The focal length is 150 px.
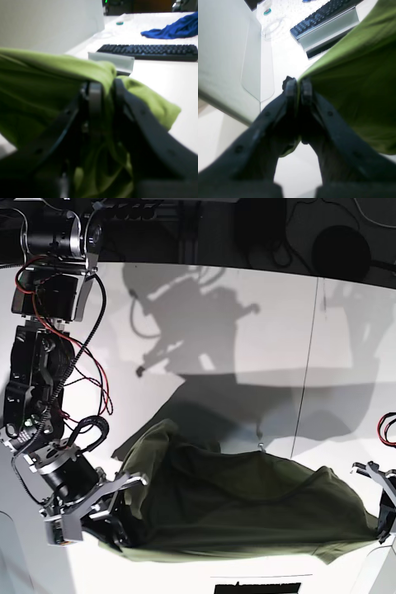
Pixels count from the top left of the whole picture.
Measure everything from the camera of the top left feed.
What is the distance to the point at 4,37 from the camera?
1.923ft

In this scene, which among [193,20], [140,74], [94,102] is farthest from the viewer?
[193,20]

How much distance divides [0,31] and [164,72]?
623 mm

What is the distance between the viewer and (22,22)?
621 millimetres

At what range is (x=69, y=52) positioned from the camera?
80.9 centimetres

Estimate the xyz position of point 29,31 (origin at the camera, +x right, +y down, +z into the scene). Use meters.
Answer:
(-0.296, -0.289, 0.653)

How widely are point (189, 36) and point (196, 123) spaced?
2.000 ft

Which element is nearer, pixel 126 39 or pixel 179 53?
pixel 179 53

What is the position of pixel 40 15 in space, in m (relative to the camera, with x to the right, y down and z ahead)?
(-0.257, -0.370, 0.672)

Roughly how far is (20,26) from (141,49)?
517mm

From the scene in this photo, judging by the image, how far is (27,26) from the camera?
642 mm

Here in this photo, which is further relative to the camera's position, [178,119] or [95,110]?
[178,119]

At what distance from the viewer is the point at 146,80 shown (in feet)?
1.676

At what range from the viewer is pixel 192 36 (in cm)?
75.9

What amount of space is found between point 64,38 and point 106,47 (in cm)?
24.0

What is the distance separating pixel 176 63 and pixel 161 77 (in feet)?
0.395

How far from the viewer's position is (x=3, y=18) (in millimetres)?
567

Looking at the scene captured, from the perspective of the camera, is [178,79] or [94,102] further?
[178,79]

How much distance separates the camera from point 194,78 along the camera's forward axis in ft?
1.581

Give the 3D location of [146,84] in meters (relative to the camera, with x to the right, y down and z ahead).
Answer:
(0.159, -0.049, 0.494)

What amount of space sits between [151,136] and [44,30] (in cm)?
77.4

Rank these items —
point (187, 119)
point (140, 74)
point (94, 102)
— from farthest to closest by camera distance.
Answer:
point (140, 74), point (187, 119), point (94, 102)

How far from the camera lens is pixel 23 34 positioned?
2.087ft
